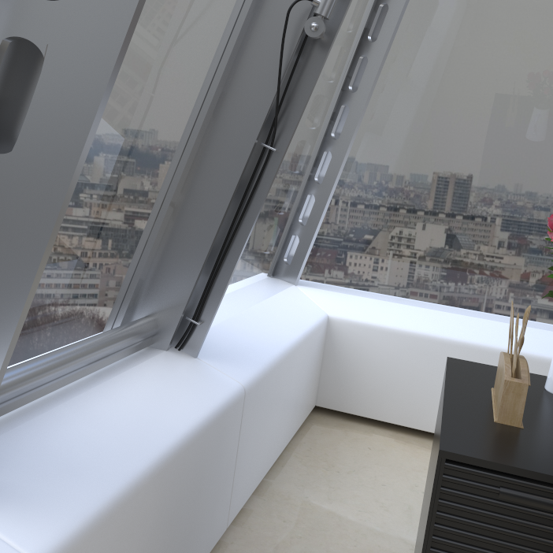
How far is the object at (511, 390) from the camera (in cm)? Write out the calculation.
Endpoints: (519, 355), (508, 425)
Physical span ≈ 21.0 cm
Span in pixels = √((519 − 508)² + (425 − 355)²) = 71 px
Focal length ≈ 700 px
Depth = focal length × physical span ÷ span in pixels = 700 × 21.0 ÷ 71 = 207.0 cm
